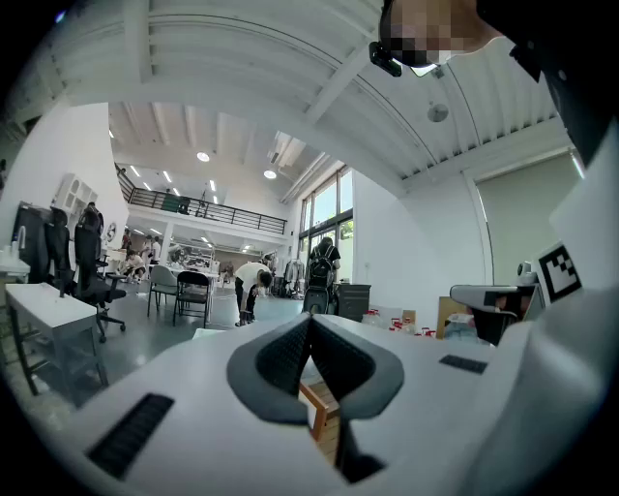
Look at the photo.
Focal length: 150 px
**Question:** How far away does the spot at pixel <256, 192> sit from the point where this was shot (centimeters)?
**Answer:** 635.0 centimeters.

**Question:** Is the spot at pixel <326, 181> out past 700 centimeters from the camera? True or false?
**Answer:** False.

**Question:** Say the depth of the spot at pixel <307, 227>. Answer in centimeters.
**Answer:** 608.2 centimeters.

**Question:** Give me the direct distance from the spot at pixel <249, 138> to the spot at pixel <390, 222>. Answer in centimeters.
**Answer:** 542.8 centimeters.

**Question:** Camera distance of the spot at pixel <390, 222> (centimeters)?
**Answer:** 243.7 centimeters.

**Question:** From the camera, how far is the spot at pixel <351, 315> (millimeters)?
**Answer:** 1903 millimeters.

